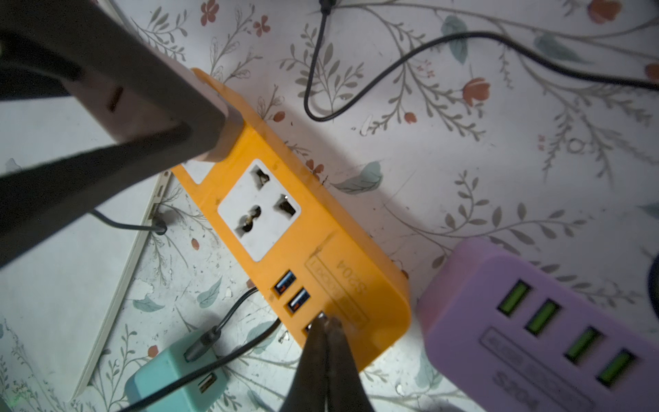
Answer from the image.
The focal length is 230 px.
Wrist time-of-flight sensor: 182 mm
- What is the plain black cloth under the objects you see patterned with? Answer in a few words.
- It's white, with a floral pattern
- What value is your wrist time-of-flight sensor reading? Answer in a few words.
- 182 mm
- Camera-to-purple power strip at (534, 331) range (centimetres)? Roughly is fine.
- 8 centimeters from the camera.
- How far is the spot at pixel (56, 144) from where the picture was taken (centimetres)? Roughly is fine.
- Roughly 19 centimeters.
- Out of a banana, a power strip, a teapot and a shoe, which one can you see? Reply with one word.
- Strip
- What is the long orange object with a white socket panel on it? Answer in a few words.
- A power strip
